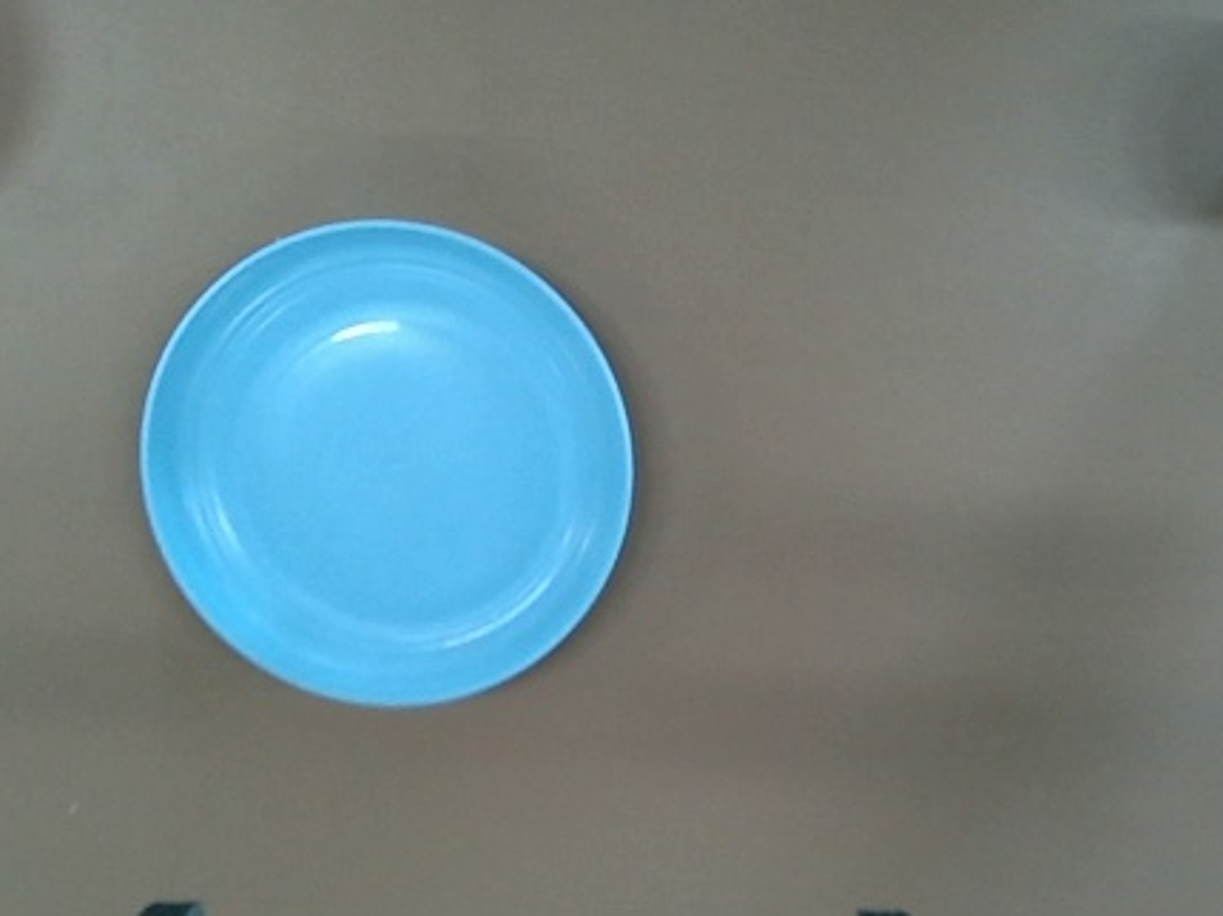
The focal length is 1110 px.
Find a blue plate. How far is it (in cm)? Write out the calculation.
Pixel: (388, 448)
Endpoints: (143, 463), (629, 463)
Size in pixels = 629 - 143 = 486 px
Actual size ≈ 19.8 cm
Distance from the camera = focal length × actual size / size in pixels = 1110 × 19.8 / 486 = 45.2 cm
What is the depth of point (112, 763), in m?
0.490
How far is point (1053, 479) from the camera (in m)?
0.476
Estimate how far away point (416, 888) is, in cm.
50.5
